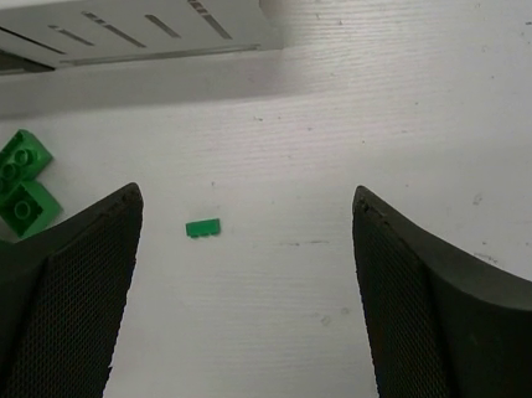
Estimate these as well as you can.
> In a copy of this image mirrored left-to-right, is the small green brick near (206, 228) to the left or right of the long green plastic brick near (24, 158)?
Left.
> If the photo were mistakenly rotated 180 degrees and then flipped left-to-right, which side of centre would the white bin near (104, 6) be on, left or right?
Left.
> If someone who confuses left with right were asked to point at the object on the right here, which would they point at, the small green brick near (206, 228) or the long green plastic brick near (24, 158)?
The long green plastic brick.
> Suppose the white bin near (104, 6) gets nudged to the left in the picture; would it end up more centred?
No.
